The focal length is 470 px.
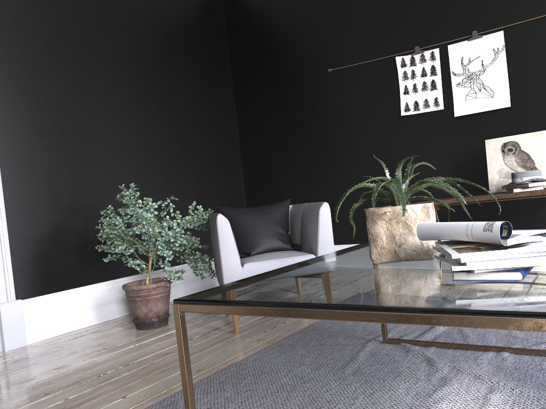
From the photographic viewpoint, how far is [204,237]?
5.09 m

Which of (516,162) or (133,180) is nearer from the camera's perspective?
(516,162)

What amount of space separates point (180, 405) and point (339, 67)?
3815 mm

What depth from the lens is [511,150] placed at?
3.74 metres

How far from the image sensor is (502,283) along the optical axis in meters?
1.10

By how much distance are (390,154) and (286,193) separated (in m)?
1.30

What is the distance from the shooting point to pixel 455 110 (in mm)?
4225

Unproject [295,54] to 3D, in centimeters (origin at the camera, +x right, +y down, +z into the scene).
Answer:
(25, -174, 515)

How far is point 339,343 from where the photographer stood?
2636mm

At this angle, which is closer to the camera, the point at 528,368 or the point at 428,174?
the point at 528,368

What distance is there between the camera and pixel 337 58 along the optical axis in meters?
4.87

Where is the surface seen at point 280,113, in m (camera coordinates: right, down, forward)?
(0.09, -1.14, 5.32)

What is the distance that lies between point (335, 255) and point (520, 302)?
1146 mm

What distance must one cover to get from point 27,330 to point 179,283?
153 centimetres

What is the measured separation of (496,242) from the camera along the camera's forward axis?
1.13 m

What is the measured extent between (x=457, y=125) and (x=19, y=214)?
3.70 m

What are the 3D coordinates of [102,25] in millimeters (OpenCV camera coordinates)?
(-1536, -1698, 4250)

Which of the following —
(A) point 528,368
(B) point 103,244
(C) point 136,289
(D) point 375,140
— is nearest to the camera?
(A) point 528,368

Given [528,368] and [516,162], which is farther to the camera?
[516,162]

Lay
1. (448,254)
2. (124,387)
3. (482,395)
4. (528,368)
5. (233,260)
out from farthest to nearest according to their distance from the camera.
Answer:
(233,260) > (124,387) > (528,368) > (482,395) > (448,254)

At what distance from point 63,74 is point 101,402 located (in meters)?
2.83

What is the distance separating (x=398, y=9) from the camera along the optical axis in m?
4.47

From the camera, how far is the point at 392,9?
4503mm
